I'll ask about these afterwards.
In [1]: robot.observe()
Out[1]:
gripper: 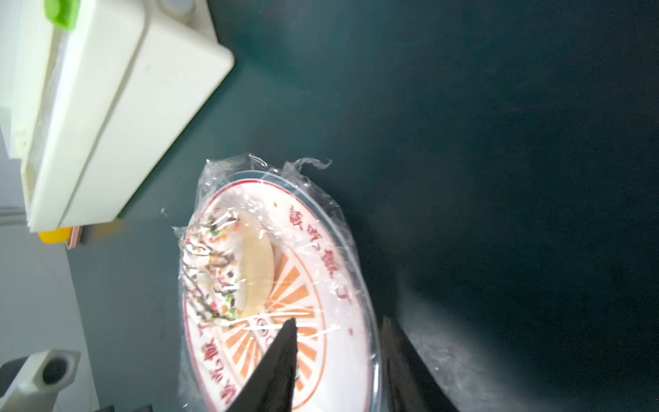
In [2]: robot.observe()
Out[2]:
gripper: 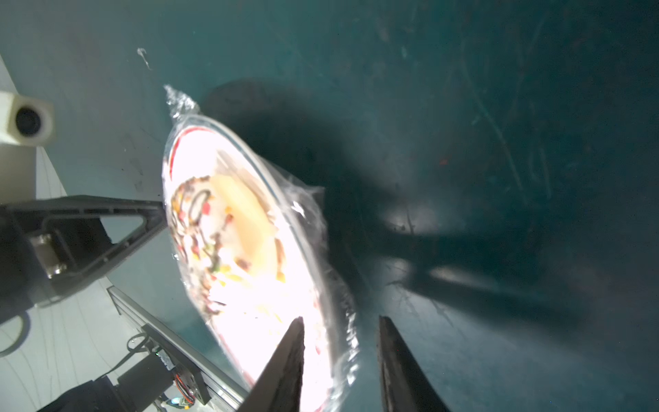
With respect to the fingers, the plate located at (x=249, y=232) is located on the left.
